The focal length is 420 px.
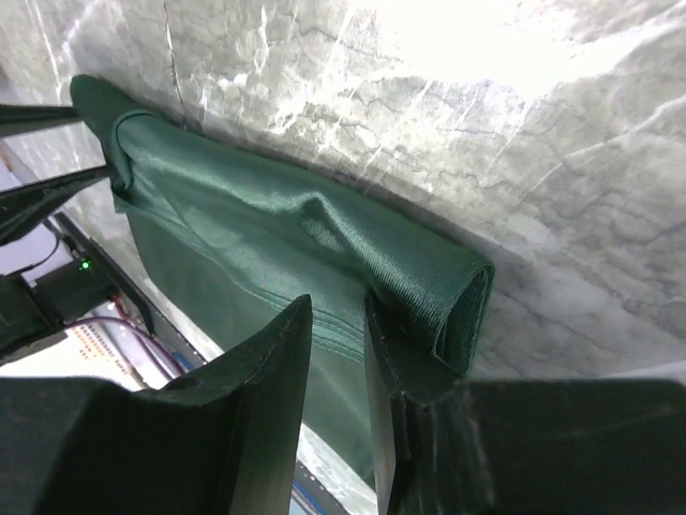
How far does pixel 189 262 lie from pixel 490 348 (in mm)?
201

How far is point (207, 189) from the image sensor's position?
0.166m

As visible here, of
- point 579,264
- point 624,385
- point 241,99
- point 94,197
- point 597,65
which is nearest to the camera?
point 624,385

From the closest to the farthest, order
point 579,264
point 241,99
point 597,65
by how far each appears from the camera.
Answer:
point 597,65
point 579,264
point 241,99

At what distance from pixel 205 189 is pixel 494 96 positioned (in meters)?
0.120

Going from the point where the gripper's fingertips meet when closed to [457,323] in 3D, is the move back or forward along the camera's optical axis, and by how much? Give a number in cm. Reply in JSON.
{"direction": "back", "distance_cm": 3.5}

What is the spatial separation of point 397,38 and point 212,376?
80mm

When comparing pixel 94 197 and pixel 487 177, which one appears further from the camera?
pixel 94 197

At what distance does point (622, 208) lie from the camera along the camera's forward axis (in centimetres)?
7.9

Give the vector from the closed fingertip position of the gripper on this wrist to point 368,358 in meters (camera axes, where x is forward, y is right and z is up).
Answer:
(-0.025, 0.010, -0.012)

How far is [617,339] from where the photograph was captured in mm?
94

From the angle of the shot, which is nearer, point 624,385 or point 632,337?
point 624,385

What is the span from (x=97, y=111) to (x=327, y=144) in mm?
142

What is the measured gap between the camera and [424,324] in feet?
0.356

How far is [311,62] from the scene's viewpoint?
11.3cm

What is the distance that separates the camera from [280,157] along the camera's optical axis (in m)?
0.145

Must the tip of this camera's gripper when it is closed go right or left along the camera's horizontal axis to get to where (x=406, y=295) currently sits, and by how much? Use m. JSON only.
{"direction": "right", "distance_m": 0.020}

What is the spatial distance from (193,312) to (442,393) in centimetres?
27.3

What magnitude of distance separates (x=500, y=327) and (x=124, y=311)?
1.674 feet

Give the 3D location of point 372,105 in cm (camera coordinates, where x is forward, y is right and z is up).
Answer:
(10.7, 0.5, 3.8)

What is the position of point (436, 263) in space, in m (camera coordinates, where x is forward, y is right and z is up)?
(0.106, 0.021, -0.002)

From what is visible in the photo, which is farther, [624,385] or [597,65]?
[597,65]

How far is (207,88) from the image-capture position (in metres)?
0.154

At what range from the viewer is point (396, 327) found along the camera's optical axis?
0.111 meters

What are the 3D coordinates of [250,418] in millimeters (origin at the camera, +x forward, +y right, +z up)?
(67, -16, -26)

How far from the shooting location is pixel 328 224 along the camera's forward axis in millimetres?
129

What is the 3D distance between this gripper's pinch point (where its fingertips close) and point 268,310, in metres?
0.080
